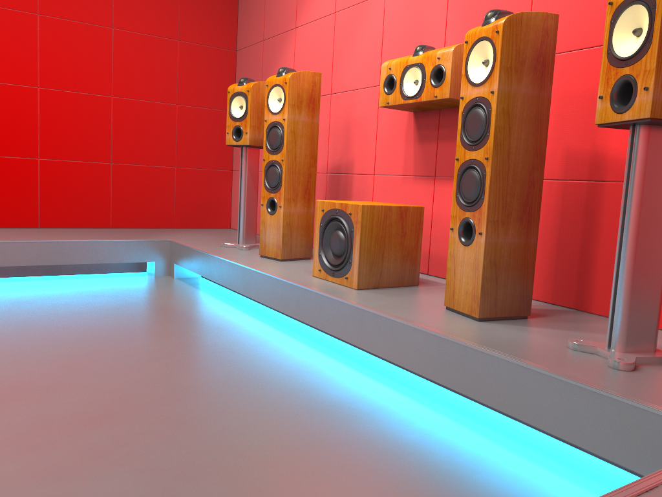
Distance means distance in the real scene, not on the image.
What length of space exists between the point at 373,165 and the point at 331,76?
75cm

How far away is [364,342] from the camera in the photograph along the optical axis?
2073 millimetres

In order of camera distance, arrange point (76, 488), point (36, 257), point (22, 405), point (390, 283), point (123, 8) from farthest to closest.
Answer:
point (123, 8), point (36, 257), point (390, 283), point (22, 405), point (76, 488)

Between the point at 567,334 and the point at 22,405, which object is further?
the point at 567,334

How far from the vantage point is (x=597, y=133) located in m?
2.15

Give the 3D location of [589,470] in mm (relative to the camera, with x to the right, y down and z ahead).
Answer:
(660, 565, 1462)

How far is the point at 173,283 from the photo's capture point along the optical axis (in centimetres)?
366

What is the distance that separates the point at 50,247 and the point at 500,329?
9.22 feet

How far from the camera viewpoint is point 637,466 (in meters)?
1.25

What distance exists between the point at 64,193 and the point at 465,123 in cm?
331

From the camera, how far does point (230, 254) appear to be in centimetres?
334

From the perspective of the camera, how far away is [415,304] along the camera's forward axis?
7.16 feet

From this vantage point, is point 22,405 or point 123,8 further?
point 123,8

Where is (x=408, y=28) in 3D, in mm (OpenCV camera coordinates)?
(408, -1159, 3026)

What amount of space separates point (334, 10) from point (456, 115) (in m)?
1.34

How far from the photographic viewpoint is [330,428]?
1629mm

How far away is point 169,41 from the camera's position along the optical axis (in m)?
4.52

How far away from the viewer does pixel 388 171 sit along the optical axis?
318 centimetres

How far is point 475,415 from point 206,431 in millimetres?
818

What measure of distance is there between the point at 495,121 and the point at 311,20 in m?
2.35

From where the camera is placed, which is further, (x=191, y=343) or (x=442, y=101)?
(x=442, y=101)

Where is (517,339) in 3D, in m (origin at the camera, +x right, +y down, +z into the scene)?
(0.57, 0.28, 1.74)

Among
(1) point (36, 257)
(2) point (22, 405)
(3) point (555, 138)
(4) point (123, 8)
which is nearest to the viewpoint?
(2) point (22, 405)
